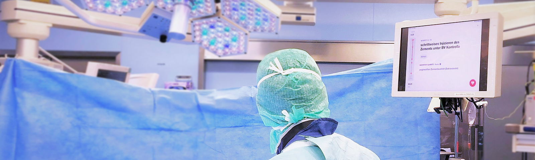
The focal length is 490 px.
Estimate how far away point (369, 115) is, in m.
2.261
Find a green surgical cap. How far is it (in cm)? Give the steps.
Pixel: (289, 88)
Opposite edges: (283, 50), (296, 121)
Size in pixels = sqrt((296 - 283)^2 + (121 - 50)^2) = 72 px
Physical size ≈ 25.1 cm
Distance from the camera = focal length * physical size / size in pixels = 490 * 25.1 / 72 = 170.8 cm
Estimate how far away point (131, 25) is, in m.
2.857
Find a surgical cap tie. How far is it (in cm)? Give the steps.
Pixel: (286, 71)
Opposite edges: (260, 79), (321, 76)
Size in pixels = sqrt((321 - 260)^2 + (79 - 76)^2) = 61 px
Physical size ≈ 20.9 cm
Distance from the camera = focal length * physical size / size in pixels = 490 * 20.9 / 61 = 167.9 cm
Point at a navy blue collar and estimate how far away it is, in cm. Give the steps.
Pixel: (307, 131)
Opposite edges: (277, 147), (336, 121)
Size in pixels = sqrt((336 - 277)^2 + (147 - 121)^2) = 64 px
Physical size ≈ 21.7 cm
Distance from the camera = focal length * physical size / size in pixels = 490 * 21.7 / 64 = 166.1 cm
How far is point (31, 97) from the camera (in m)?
2.988
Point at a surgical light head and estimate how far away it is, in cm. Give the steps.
Pixel: (220, 36)
Opposite edges: (192, 26), (246, 46)
Size in pixels = sqrt((246 - 192)^2 + (46 - 26)^2) = 58 px
Physical size ≈ 33.1 cm
Distance from the camera = focal length * physical size / size in pixels = 490 * 33.1 / 58 = 279.6 cm
